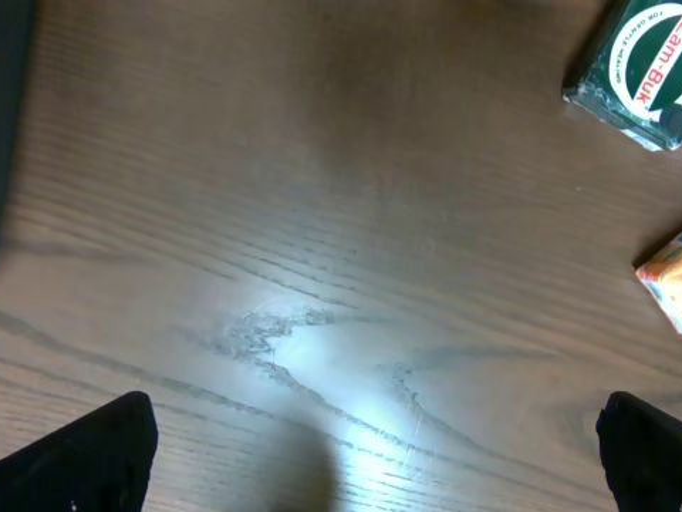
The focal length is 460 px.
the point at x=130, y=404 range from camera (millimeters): 90
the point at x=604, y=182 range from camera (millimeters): 253
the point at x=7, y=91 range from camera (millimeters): 235
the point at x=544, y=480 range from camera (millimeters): 285
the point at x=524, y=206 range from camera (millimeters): 256
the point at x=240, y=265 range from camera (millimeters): 264
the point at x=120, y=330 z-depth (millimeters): 271
